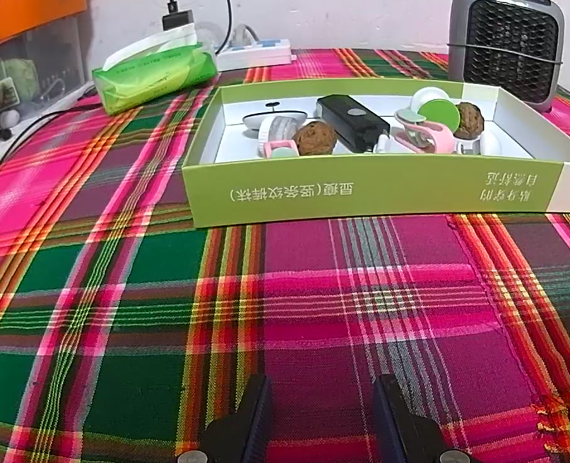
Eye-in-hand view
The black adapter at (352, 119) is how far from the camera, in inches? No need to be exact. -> About 10 inches.
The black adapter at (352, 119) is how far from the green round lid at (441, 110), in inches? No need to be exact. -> About 3 inches.
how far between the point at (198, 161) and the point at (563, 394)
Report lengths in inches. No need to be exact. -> About 8 inches.
